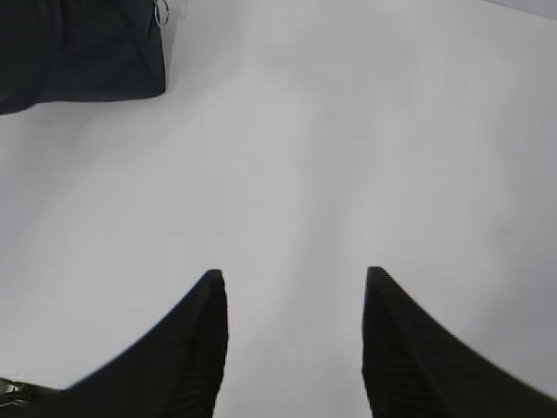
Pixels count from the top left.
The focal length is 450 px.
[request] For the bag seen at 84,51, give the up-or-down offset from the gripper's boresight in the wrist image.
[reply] 2.9 centimeters up.
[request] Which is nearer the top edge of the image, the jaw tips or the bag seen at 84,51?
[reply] The bag seen at 84,51 is closer to the top edge than the jaw tips.
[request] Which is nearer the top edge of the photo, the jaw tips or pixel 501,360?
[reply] The jaw tips are nearer the top of the photo than pixel 501,360.
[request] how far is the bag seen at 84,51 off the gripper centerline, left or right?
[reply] It's 17.9 centimeters left.
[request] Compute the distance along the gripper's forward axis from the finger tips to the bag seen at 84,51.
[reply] 33.0 centimeters in the pointing direction.
